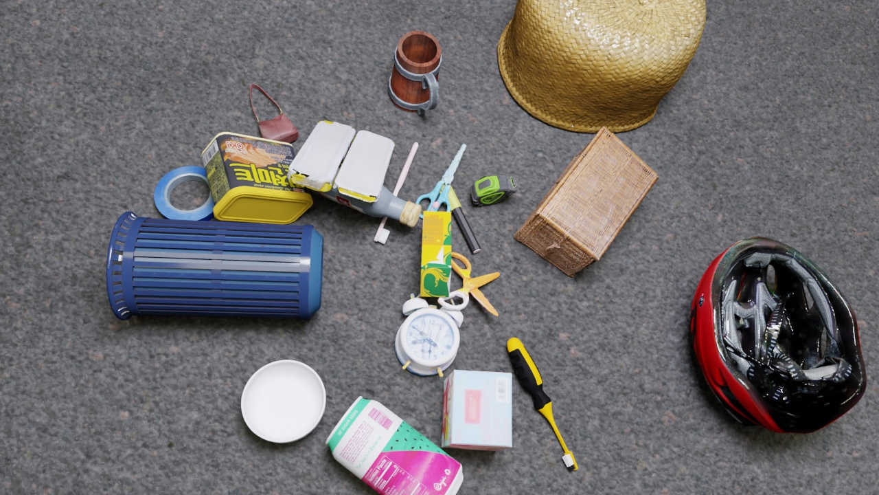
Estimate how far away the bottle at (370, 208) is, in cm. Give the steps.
Edges: (334, 185), (419, 217)
Physical size parallel to the image plane ~ 13.2 cm
Size in the image = sqrt((419 - 334)**2 + (217 - 185)**2) = 91 px
Focal length ~ 630 px
Distance from the camera = focal length * physical size / size in the image = 630 * 13.2 / 91 = 91.4 cm
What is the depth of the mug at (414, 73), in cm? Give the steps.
Edges: (418, 30), (411, 111)
Physical size parallel to the image plane ~ 12.7 cm
Size in the image = sqrt((418 - 411)**2 + (111 - 30)**2) = 81 px
Distance from the camera = focal length * physical size / size in the image = 630 * 12.7 / 81 = 98.8 cm
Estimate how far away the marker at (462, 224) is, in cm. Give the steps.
Edges: (448, 192), (477, 253)
Physical size parallel to the image plane ~ 10.3 cm
Size in the image = sqrt((477 - 448)**2 + (253 - 192)**2) = 68 px
Distance from the camera = focal length * physical size / size in the image = 630 * 10.3 / 68 = 95.4 cm
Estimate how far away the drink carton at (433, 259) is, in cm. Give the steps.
Edges: (437, 211), (435, 297)
Physical size parallel to the image plane ~ 12.2 cm
Size in the image = sqrt((437 - 435)**2 + (297 - 211)**2) = 86 px
Distance from the camera = focal length * physical size / size in the image = 630 * 12.2 / 86 = 89.4 cm
